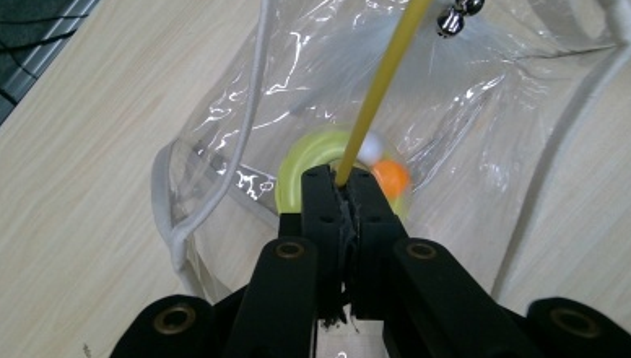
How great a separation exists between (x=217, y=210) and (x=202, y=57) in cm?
14.5

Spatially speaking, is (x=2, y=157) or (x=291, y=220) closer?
(x=291, y=220)

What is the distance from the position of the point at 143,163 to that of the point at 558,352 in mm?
344

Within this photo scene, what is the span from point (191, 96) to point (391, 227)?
293 millimetres

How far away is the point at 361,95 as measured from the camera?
315mm

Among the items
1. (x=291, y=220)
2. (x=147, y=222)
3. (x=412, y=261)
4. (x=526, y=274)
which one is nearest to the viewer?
(x=412, y=261)

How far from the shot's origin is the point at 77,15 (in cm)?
102.1

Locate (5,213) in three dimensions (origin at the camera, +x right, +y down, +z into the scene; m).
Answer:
(-0.311, 0.035, 0.341)

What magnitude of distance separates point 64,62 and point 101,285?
8.80 inches

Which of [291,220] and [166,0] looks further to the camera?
[166,0]

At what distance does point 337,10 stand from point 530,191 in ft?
0.760

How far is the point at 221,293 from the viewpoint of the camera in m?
0.320

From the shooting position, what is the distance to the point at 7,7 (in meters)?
1.047

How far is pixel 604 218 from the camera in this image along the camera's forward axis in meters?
0.300

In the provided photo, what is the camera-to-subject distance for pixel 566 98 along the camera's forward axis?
0.306 m

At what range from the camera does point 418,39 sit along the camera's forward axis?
313 millimetres

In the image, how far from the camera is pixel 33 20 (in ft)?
3.399

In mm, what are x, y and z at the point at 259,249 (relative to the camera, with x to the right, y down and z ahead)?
(-51, 64, 320)

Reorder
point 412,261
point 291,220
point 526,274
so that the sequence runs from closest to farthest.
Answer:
point 412,261 → point 291,220 → point 526,274

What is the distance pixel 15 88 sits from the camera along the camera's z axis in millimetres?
1033

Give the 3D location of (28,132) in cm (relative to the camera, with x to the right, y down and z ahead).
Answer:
(-28.8, -4.6, 34.2)

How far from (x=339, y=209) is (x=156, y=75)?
0.304 m

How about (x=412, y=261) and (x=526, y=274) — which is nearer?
(x=412, y=261)
